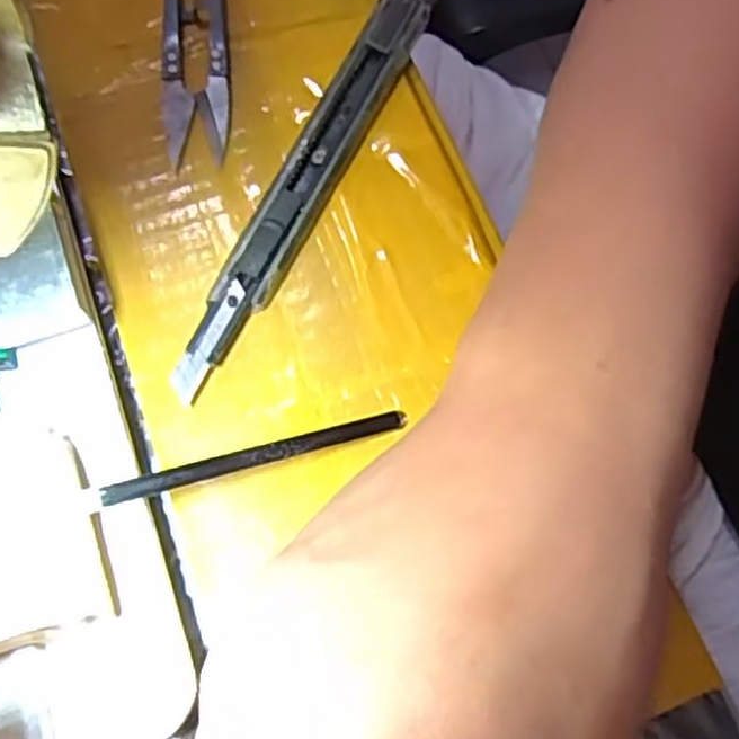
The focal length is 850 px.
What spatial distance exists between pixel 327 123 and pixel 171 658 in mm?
178

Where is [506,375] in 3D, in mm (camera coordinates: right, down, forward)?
(31, 1, 194)

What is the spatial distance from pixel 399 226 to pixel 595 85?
0.076 metres

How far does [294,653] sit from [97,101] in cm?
22.1

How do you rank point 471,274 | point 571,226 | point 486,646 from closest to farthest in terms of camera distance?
point 486,646
point 571,226
point 471,274

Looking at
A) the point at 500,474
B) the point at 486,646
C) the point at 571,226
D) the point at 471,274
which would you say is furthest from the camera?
the point at 471,274

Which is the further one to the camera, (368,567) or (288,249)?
(288,249)

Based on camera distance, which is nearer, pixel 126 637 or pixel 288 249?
pixel 126 637

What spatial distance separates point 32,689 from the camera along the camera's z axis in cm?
21.7

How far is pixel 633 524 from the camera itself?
0.173m

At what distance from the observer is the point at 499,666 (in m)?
0.149

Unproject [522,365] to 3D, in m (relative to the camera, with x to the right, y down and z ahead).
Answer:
(0.035, -0.001, 0.193)

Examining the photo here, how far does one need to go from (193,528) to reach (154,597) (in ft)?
0.082

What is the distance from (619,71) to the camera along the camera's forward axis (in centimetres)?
24.6

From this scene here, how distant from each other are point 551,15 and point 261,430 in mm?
312

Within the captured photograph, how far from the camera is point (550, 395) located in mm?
185

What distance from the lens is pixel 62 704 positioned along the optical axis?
0.218 metres

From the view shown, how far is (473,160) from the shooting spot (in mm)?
409

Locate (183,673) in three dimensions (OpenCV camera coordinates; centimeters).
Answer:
(-5.1, 8.3, 23.0)

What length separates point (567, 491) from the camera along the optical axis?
0.565 feet

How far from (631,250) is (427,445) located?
0.225 ft

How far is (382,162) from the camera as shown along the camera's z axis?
293 mm

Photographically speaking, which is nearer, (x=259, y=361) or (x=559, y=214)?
(x=559, y=214)
